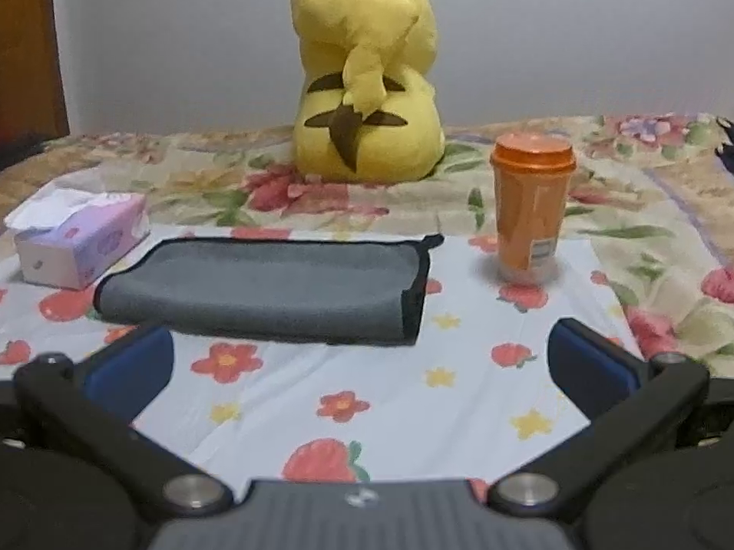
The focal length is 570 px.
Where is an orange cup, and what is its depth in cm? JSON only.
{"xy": [533, 167], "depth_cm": 49.1}
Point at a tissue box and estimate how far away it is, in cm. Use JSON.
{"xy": [73, 254], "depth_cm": 52.5}
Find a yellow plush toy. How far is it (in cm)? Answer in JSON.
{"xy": [362, 18], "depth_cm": 78.9}
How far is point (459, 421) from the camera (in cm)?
35.8
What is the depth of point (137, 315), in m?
0.477
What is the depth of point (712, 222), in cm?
66.7
